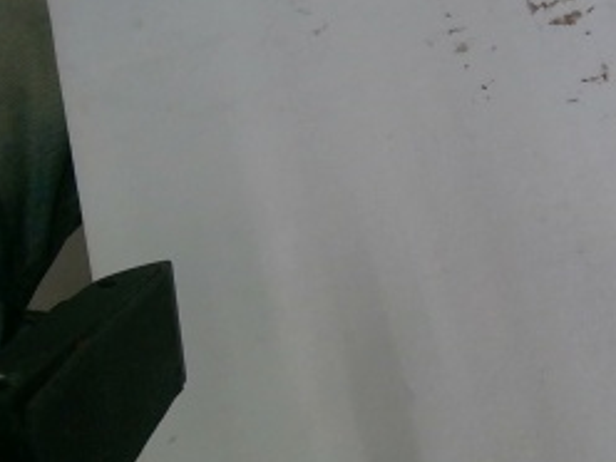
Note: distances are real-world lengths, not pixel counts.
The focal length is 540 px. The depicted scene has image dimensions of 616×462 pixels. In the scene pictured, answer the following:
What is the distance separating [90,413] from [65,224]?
0.422 metres

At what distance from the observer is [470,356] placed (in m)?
0.207

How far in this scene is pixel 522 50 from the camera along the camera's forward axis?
24.3cm

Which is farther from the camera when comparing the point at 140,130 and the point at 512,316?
the point at 140,130

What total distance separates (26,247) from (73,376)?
41.2 cm

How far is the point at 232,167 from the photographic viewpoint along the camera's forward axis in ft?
0.800

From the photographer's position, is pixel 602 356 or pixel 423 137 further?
pixel 423 137

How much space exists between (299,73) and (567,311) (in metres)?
0.158

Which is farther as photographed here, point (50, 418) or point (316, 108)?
point (316, 108)

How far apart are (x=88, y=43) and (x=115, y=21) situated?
1.7 centimetres

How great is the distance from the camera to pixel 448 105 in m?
0.240

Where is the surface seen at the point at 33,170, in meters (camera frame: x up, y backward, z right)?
(0.044, -0.432, -0.199)

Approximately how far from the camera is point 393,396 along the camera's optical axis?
0.679 feet

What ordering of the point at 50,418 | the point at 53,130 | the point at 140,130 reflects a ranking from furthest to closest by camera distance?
1. the point at 53,130
2. the point at 140,130
3. the point at 50,418

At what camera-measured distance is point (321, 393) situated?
0.693 feet

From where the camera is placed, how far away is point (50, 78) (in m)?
0.427

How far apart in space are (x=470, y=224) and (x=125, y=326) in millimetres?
172

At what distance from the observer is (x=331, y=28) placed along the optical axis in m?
0.259

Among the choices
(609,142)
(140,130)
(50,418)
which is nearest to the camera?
(50,418)

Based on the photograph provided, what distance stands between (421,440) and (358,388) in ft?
0.102

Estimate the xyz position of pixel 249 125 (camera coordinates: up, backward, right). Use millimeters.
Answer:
(47, -249, -25)

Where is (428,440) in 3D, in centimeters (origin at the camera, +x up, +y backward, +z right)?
(-8.1, -20.0, 4.6)

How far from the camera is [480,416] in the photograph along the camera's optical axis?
7.88 inches
